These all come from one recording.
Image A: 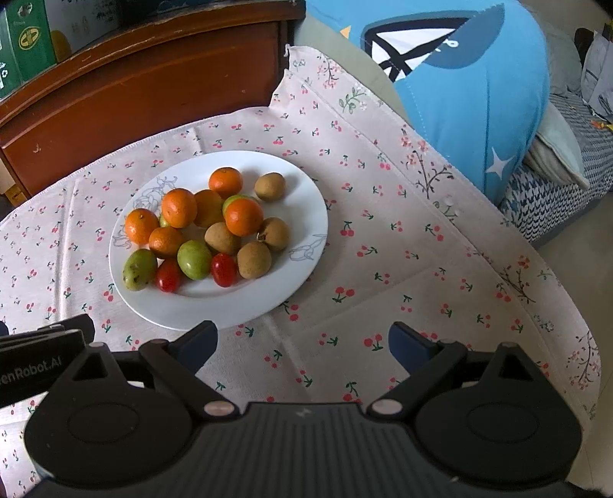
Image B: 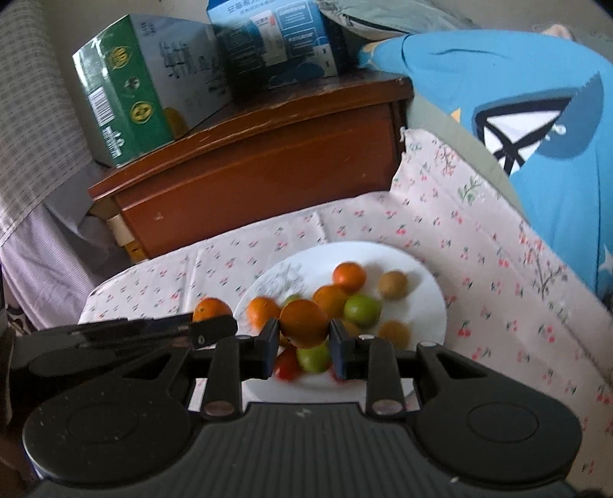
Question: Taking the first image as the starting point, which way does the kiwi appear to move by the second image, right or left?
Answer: right

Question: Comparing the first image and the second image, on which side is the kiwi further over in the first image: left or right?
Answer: left

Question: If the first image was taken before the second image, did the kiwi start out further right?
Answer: no

